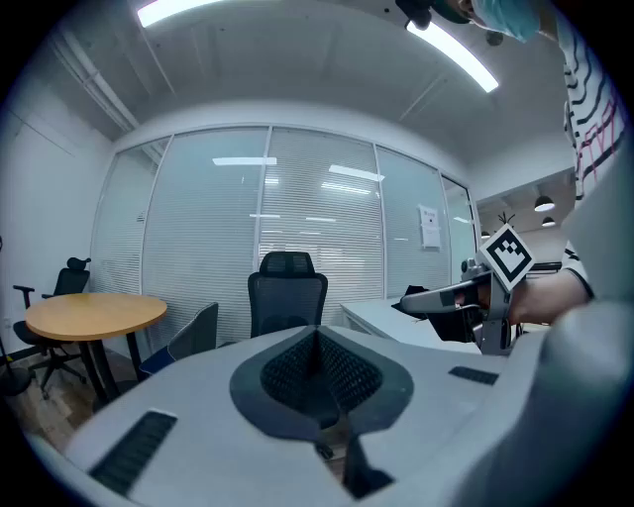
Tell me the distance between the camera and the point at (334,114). 4 feet
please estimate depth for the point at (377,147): 5 feet
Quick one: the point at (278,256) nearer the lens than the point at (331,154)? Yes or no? yes
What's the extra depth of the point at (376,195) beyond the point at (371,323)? 2 feet
